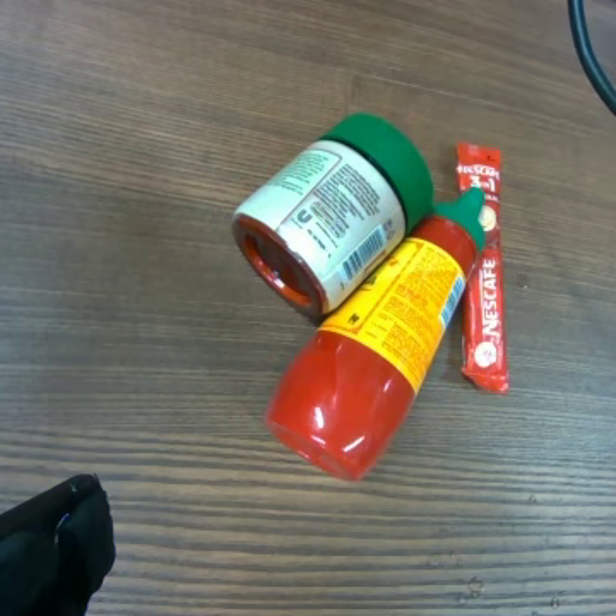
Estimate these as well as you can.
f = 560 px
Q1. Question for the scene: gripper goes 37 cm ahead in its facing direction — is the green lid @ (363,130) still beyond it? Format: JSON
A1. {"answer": false}

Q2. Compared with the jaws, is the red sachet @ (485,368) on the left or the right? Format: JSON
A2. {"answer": "right"}

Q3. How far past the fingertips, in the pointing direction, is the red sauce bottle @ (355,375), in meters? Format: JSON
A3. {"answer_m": 0.137}

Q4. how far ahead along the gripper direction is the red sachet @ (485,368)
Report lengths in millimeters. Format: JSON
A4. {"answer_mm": 205}

